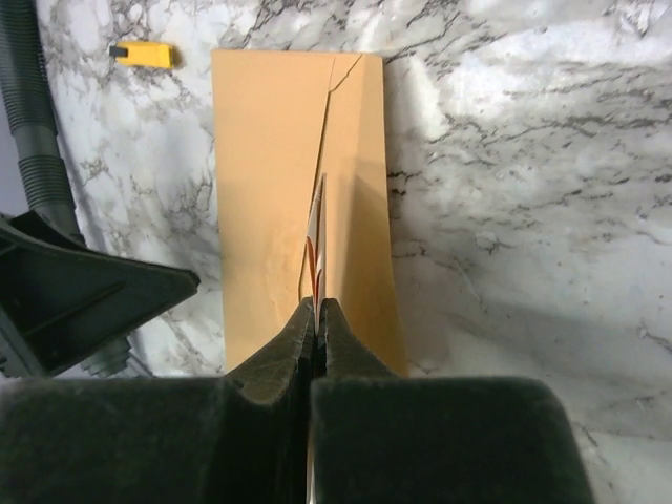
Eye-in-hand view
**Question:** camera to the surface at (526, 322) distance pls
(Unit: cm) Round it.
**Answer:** ~13 cm

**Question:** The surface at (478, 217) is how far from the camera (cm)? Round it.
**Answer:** ~14 cm

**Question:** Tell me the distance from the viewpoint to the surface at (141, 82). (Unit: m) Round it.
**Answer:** ~0.30 m

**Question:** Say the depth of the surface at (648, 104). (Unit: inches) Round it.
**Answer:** ~4 in

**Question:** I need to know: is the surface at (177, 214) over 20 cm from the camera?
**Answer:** yes

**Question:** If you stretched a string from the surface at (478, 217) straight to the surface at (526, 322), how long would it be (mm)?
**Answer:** ~37 mm

